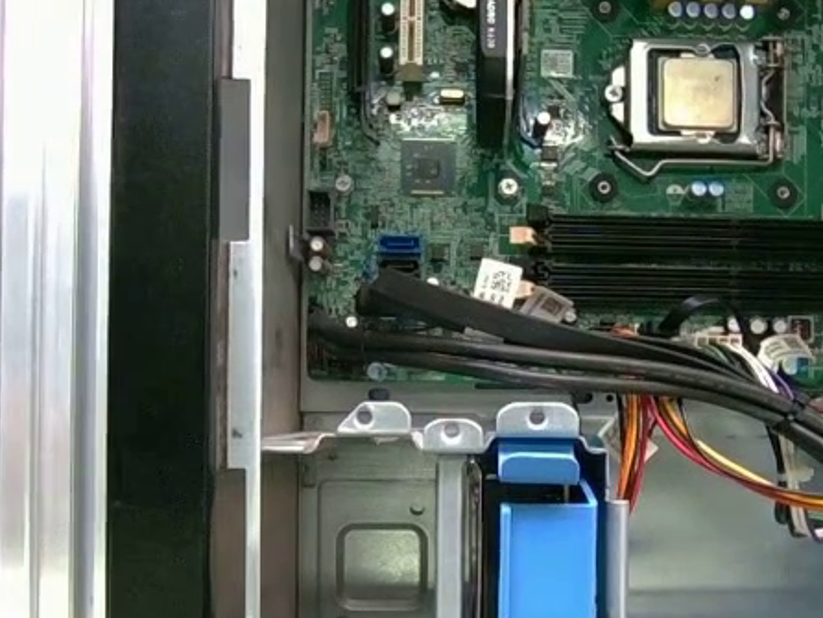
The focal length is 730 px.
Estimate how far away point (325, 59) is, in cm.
29.1
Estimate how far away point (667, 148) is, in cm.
29.4
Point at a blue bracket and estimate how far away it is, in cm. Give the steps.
Location: (545, 537)
Endpoints: (500, 534), (596, 534)
Apparent span = 596 - 500 = 96 px
Actual span: about 2.1 cm
Depth = focal length * actual span / apparent span = 730 * 2.1 / 96 = 16.0 cm
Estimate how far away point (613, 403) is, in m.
0.25
